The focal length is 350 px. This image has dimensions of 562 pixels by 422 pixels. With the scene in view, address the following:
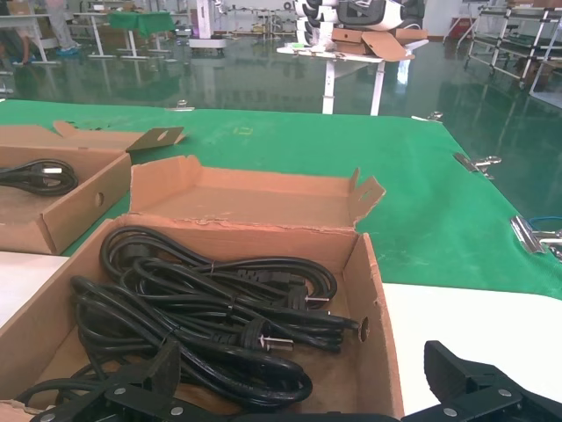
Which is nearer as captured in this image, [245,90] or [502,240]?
[502,240]

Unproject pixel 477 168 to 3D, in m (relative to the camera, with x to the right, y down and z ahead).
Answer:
(0.323, -0.073, 0.566)

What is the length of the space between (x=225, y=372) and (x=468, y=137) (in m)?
2.920

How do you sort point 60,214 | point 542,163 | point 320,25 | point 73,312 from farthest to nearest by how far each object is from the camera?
point 542,163 > point 320,25 > point 60,214 > point 73,312

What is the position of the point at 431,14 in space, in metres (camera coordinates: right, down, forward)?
(2.068, -2.751, 4.728)

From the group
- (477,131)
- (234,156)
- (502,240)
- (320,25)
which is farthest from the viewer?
(477,131)

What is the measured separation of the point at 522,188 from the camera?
2.003 metres

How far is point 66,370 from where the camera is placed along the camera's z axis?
0.251 metres

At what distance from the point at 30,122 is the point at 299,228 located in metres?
0.734

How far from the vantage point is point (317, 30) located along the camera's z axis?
167.1 centimetres

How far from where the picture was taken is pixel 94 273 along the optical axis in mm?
302

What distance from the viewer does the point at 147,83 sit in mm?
3816

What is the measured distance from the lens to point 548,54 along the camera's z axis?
3.455m

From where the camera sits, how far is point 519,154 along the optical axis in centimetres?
240.4

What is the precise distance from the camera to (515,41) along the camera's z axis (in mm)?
3800

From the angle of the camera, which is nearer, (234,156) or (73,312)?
(73,312)

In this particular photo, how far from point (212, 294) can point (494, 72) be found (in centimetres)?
531.4

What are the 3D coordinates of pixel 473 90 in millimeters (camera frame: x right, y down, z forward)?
(2085, -1327, 3719)

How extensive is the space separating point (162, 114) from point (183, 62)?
4203mm

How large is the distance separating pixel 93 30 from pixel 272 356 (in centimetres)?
560.2

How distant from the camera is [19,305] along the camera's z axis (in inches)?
12.16

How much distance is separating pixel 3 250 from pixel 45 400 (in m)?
0.224

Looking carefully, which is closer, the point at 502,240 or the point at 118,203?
the point at 502,240
